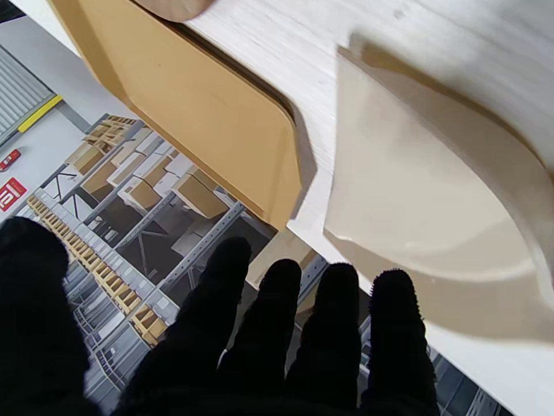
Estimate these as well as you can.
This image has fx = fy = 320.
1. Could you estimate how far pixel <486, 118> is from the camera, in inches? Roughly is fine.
7 inches
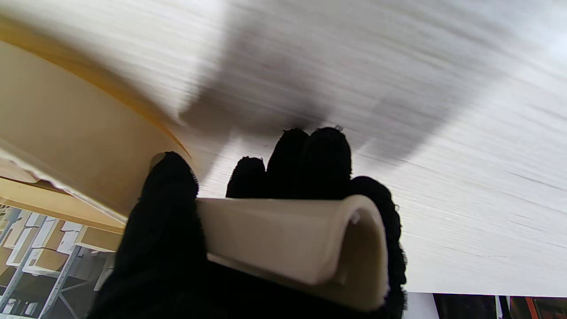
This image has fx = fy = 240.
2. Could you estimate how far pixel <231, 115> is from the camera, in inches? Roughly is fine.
5 inches
